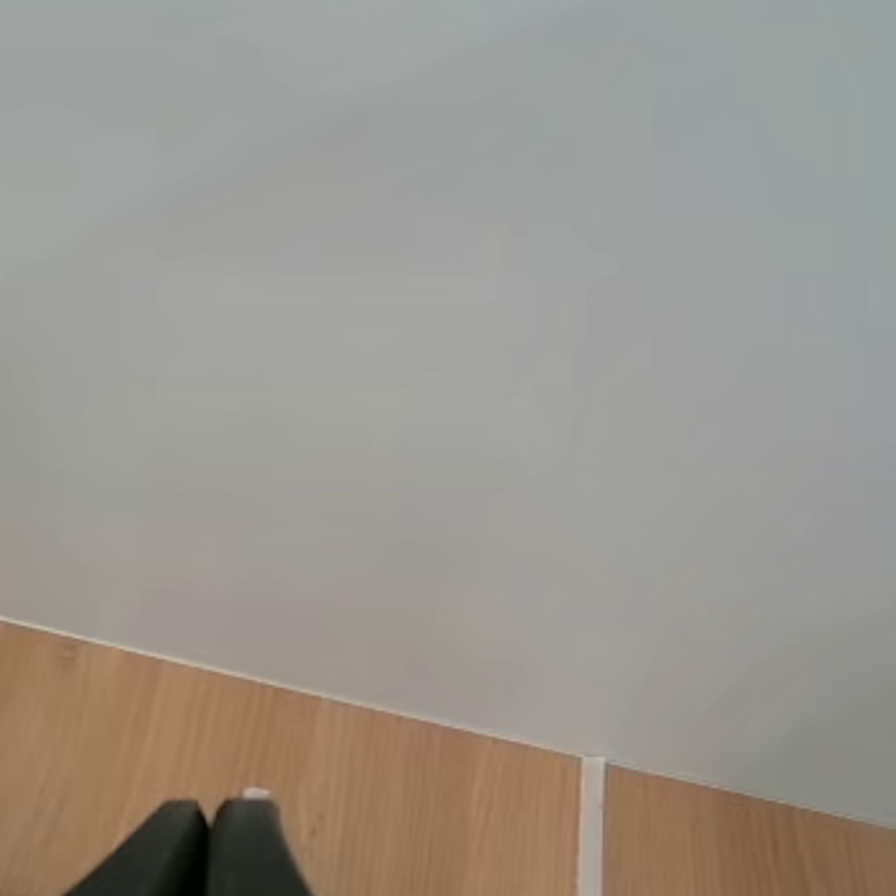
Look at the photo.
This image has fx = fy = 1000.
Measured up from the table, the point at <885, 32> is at 35.5 cm.
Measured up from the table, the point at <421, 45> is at 32.9 cm.
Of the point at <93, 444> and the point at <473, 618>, the point at <473, 618> is lower.
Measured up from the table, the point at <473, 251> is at 27.3 cm.
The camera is 44.5 cm above the table.
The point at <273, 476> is 15.5 cm above the table.
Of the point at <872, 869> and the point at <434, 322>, the point at <434, 322> is higher.
